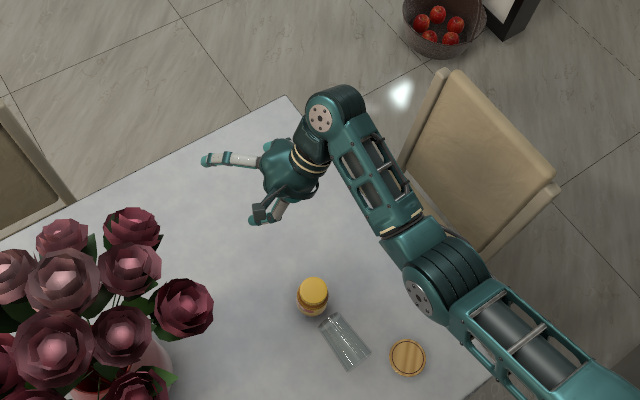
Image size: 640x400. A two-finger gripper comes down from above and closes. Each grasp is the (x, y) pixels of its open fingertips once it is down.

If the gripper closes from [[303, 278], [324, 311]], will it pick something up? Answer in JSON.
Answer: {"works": true}

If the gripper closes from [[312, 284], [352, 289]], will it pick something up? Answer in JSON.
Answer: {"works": false, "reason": "finger_hits_object"}

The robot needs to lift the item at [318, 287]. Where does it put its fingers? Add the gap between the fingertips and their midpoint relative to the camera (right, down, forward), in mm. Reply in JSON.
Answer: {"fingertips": [[292, 292], [332, 299]], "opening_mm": 86, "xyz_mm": [-16, 205, 1183]}

